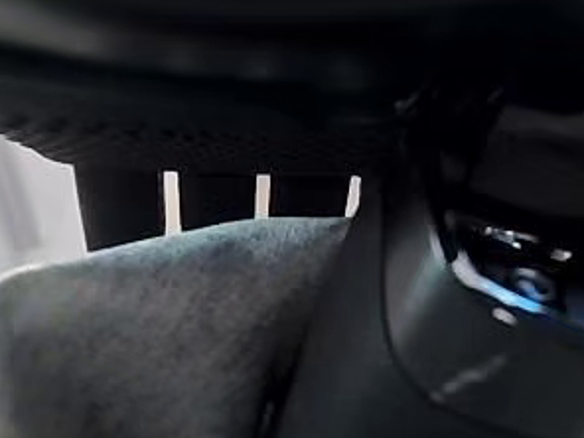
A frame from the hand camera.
> Does point (346,342) sit beyond the 10 cm mark from the camera?
No.
> What is the depth value of point (139,85)? A rough figure will do.
Approximately 6 cm.
> Estimate the distance from the camera to point (358,137). A rough figure will do.
Approximately 7 cm.
> does the camera sit more than 4 cm from point (64,30)
Yes.
> What's the depth of point (334,119) in this frame? A rough figure will do.
Approximately 7 cm.
